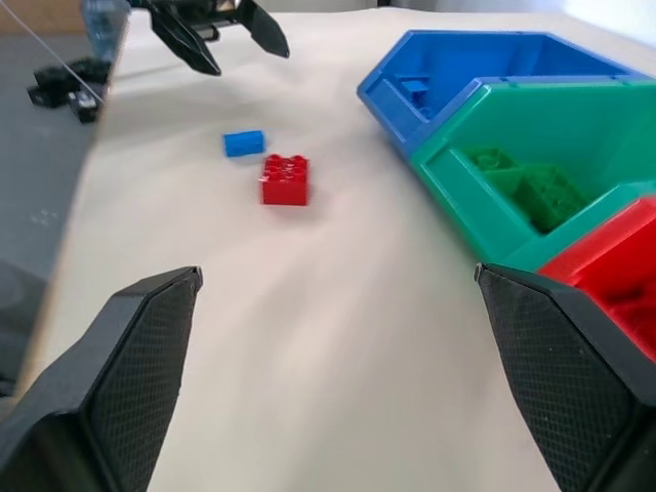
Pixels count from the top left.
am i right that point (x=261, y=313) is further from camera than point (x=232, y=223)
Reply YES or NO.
NO.
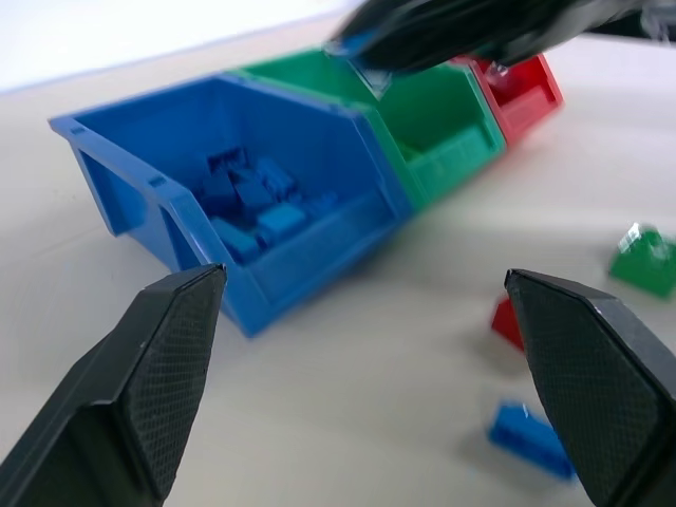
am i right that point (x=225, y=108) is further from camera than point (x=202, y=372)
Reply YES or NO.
YES.
